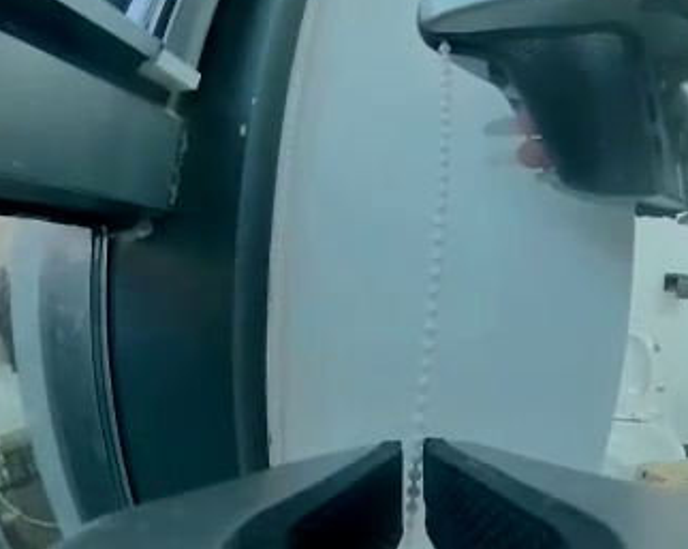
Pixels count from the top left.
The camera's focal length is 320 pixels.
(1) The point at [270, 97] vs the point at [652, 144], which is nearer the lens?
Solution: It's the point at [652, 144].
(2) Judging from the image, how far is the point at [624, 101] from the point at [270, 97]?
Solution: Around 19.0 cm, point to point.
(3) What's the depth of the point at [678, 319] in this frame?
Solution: Maybe 109.8 cm.
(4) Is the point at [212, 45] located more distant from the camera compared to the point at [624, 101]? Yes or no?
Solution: yes
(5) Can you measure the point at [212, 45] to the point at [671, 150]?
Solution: Somewhere around 27.1 cm.
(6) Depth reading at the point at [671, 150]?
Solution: Depth: 8.2 cm.
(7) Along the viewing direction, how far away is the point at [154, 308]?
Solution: Roughly 21.0 cm.
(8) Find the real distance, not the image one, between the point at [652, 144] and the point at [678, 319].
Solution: 188.8 cm
